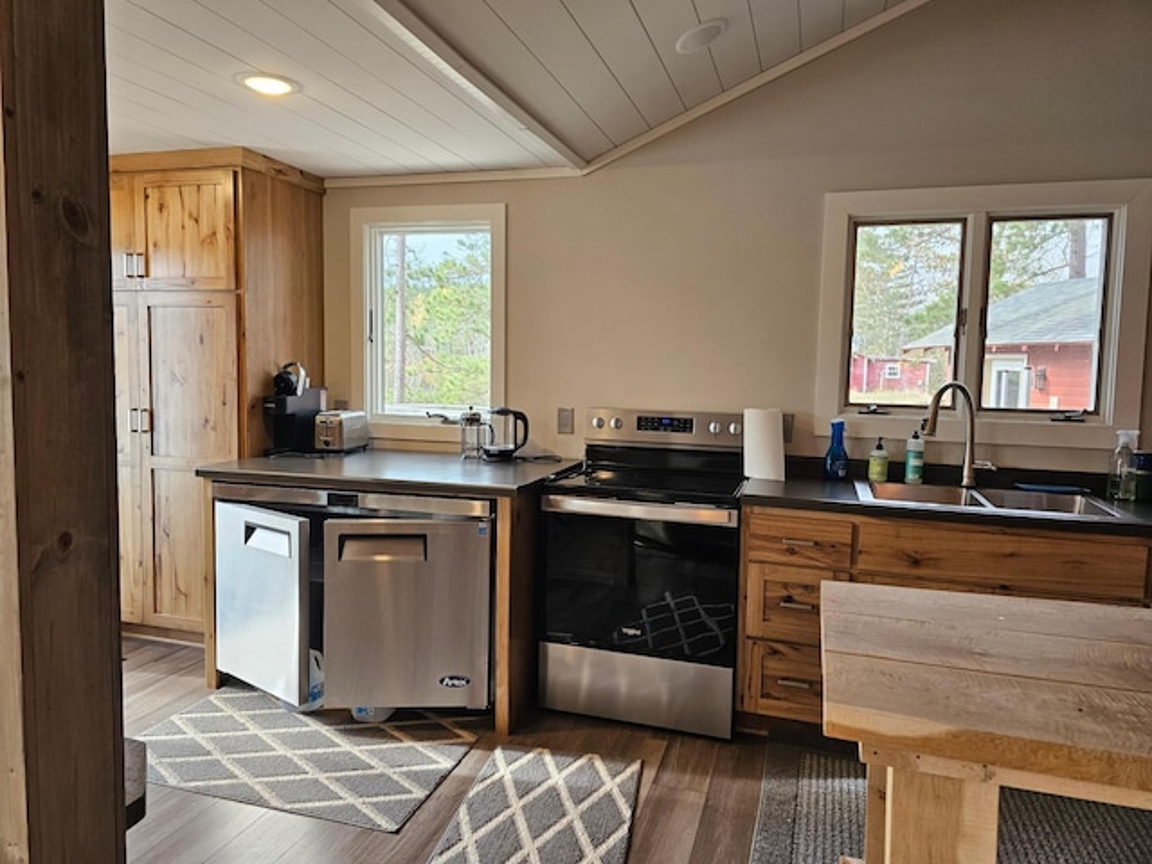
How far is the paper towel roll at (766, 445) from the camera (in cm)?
283.4
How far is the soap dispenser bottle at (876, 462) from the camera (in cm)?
278.5
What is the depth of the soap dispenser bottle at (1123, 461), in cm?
256.4
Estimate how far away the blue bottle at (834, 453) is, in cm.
284.2
